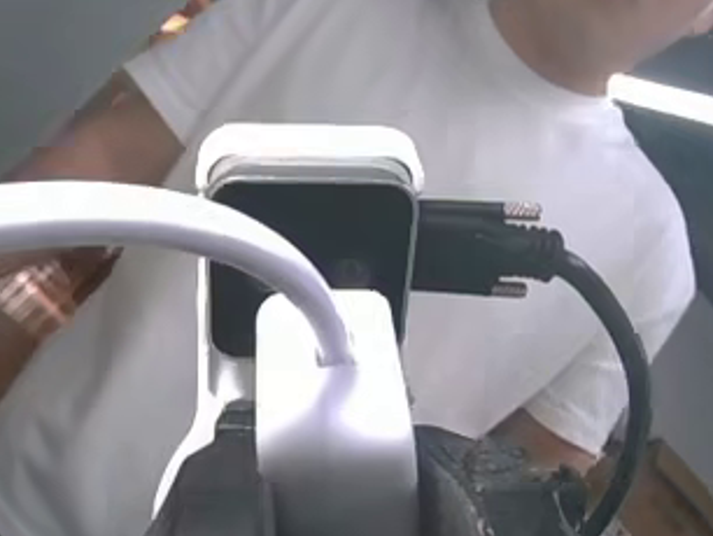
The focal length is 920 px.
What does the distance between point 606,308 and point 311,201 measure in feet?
0.267

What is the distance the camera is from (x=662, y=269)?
82.4 cm

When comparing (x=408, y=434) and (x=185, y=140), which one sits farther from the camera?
(x=185, y=140)

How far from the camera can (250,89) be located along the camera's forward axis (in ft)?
2.594

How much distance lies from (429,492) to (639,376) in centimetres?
15.9

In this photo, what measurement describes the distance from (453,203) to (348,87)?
1.961 feet

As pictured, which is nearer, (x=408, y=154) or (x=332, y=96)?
(x=408, y=154)

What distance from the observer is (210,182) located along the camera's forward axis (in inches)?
6.73

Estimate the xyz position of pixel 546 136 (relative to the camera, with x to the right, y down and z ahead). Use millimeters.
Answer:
(153, -106, 788)

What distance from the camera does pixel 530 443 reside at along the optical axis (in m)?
0.843

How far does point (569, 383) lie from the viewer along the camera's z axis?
824 mm

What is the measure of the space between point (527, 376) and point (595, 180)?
17.2 cm

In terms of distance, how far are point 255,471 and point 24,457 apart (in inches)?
30.00

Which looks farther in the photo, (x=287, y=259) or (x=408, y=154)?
(x=408, y=154)

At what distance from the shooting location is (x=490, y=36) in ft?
2.591

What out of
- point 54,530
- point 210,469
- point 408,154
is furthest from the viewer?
point 54,530

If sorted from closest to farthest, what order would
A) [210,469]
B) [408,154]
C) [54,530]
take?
[210,469] < [408,154] < [54,530]

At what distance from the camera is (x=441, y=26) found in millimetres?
795

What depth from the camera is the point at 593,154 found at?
796 mm

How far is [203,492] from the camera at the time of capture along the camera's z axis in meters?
0.075

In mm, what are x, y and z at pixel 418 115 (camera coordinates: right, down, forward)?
(48, -123, 777)

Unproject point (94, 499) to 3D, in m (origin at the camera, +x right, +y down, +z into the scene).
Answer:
(-0.224, 0.198, 0.755)

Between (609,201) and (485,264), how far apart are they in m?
0.632
